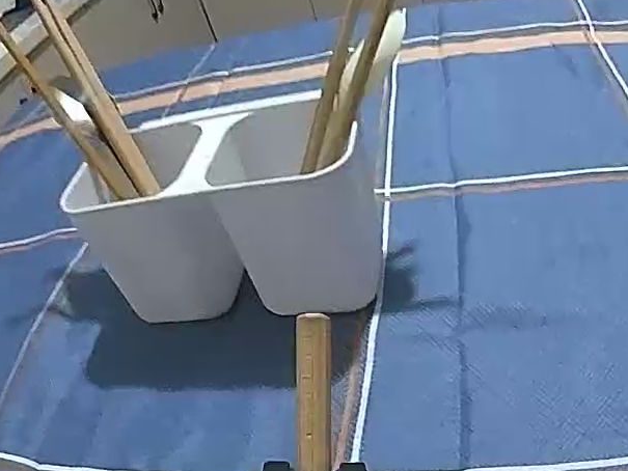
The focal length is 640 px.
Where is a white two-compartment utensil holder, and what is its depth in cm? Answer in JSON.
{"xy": [230, 204], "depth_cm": 28.2}
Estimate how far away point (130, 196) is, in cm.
34.2
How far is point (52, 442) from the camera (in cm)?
32.4
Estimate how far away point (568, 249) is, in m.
0.32
